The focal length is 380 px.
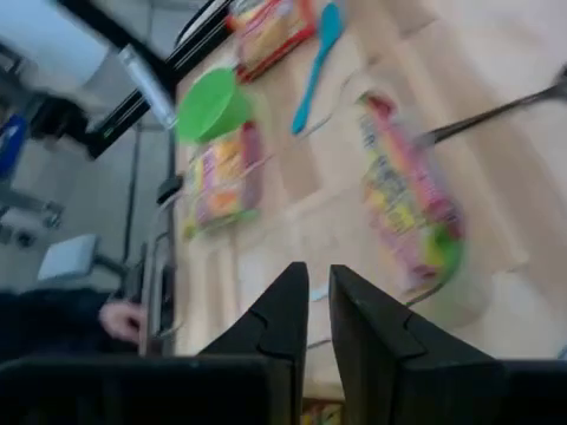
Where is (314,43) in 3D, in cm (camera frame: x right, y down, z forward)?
(4.1, -22.1, 50.0)

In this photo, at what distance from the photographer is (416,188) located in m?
0.209

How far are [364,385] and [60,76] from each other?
4.337 metres

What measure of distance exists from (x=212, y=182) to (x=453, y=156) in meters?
0.261

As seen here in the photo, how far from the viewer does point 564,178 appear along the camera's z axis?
0.853 feet

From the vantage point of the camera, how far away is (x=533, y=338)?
0.236 metres

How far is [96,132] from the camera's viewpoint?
0.811 meters

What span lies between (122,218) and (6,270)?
141.2 centimetres

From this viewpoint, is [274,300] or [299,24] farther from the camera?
[299,24]

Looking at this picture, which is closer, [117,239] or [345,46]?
[345,46]

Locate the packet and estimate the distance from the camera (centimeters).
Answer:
[408, 207], 21.8 centimeters

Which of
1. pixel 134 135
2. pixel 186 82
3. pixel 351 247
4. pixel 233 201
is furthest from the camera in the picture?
pixel 134 135

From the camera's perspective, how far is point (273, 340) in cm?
6.2

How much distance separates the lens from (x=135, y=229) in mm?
2440

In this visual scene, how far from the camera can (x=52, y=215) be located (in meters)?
3.336

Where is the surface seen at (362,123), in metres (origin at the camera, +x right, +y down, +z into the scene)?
(0.054, -0.061, 0.262)

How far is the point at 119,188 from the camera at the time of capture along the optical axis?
9.241 ft

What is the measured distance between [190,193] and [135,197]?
2.319m
